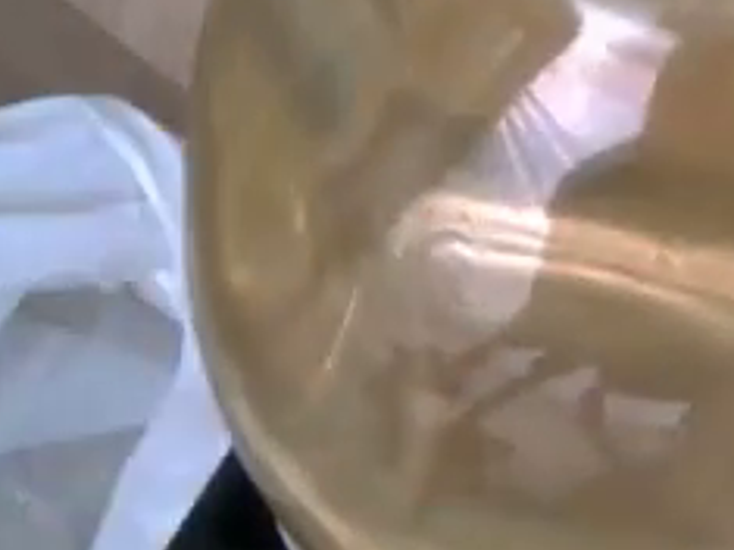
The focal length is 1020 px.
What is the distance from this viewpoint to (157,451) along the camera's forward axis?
12.50 inches

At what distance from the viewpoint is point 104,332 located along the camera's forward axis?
36.2cm

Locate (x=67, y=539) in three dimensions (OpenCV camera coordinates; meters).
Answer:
(-0.095, 0.086, 0.354)

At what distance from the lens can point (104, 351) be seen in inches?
14.21

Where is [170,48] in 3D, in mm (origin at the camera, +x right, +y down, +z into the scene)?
(-90, -108, 514)

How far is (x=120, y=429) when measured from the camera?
0.352 meters

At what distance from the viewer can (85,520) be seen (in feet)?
1.167

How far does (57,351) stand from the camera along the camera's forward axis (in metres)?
0.364

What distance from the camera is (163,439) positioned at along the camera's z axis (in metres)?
0.320

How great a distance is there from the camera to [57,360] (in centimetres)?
36.3

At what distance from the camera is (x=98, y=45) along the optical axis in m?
0.521
